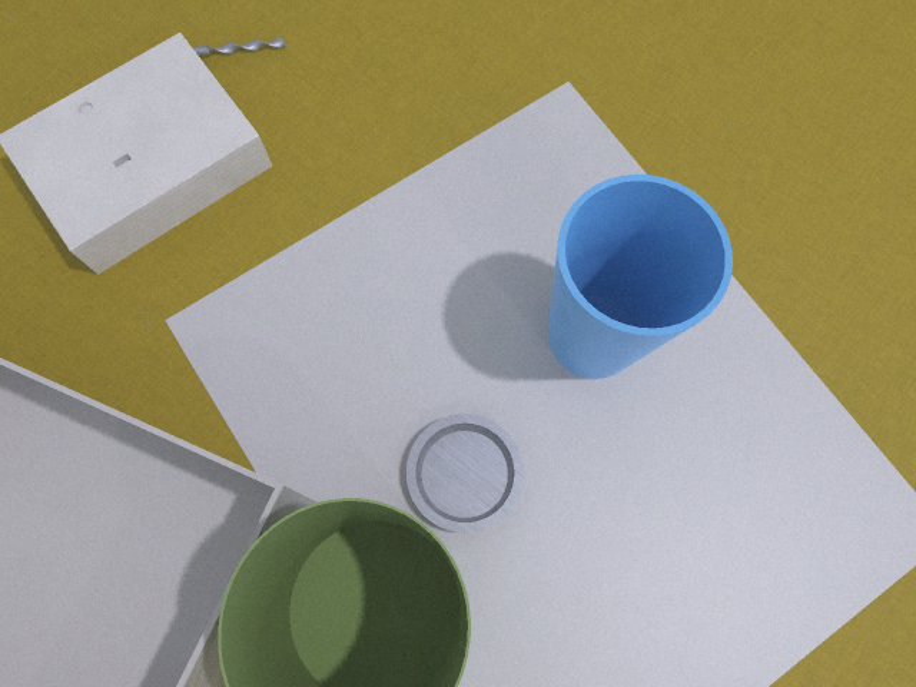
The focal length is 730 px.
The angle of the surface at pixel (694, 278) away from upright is 6°.
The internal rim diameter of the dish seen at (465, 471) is 4.9 centimeters.
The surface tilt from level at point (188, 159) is 0°.
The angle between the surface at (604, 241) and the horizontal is 84°.
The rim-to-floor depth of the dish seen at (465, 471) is 0.7 centimeters.
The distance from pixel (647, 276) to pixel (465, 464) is 12.9 centimeters.
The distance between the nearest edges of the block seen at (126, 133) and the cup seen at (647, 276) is 17.7 centimeters.
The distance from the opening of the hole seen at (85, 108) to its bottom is 0.3 centimeters.
